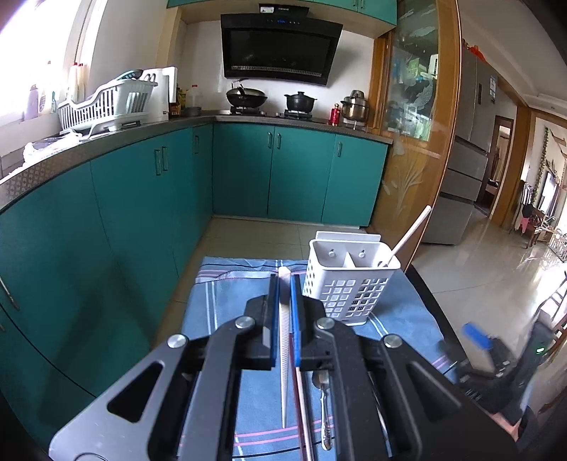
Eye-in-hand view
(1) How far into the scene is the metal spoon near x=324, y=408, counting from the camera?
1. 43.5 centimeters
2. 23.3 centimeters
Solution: 2. 23.3 centimeters
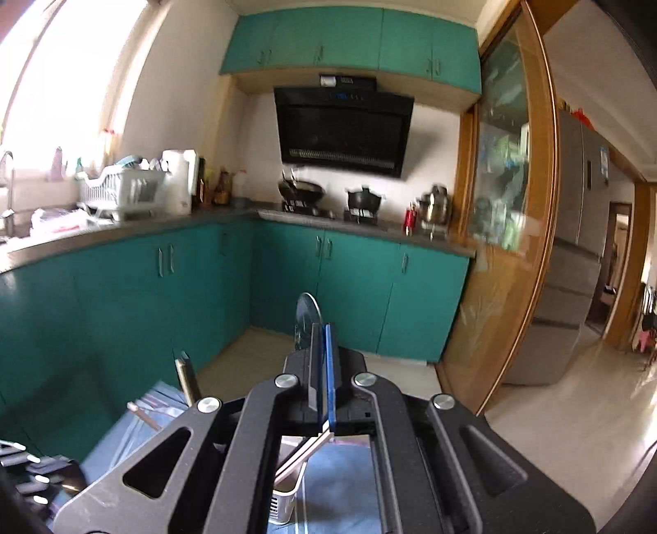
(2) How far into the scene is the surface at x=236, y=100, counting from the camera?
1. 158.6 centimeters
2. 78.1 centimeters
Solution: 1. 158.6 centimeters
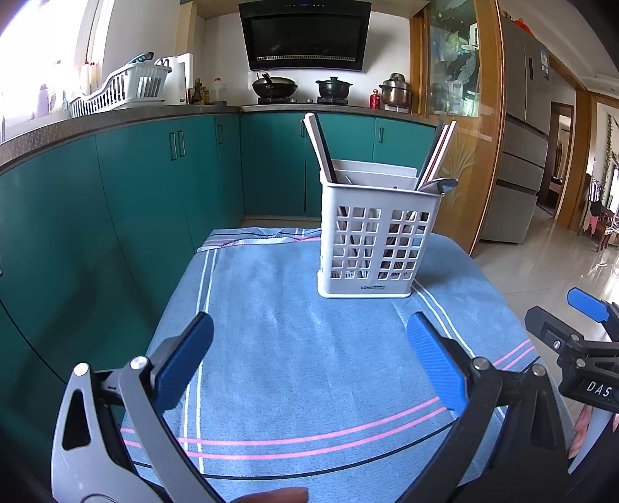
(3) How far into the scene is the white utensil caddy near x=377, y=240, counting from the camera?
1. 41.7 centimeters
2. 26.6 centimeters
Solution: 2. 26.6 centimeters
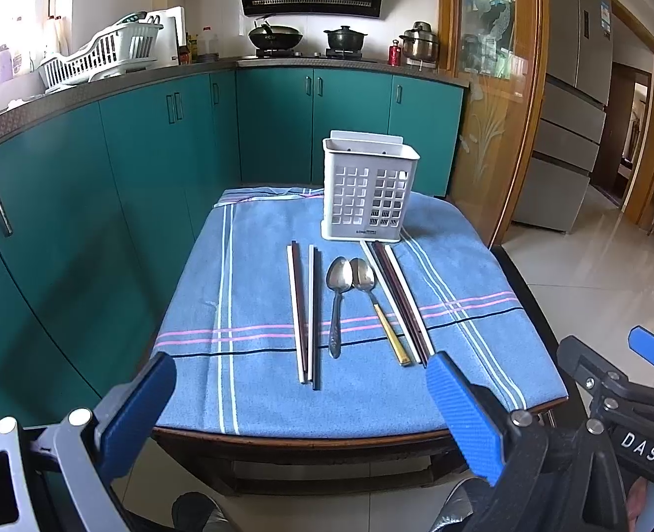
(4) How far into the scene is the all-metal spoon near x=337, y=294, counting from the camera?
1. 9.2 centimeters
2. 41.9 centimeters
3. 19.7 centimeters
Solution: 2. 41.9 centimeters
